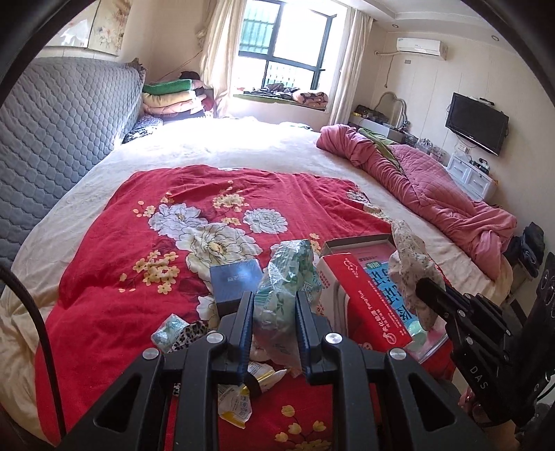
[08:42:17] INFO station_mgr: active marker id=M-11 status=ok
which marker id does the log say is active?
the active marker id is M-11.

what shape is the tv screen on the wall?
it's a flat, wide rectangle.

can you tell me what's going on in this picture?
black robot grippers are over a bed with a red floral cover, with a box and some plastic packages on it, in a bright bedroom.

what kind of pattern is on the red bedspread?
big flowers in white and gold

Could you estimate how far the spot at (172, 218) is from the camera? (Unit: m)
The depth is 0.461 metres.

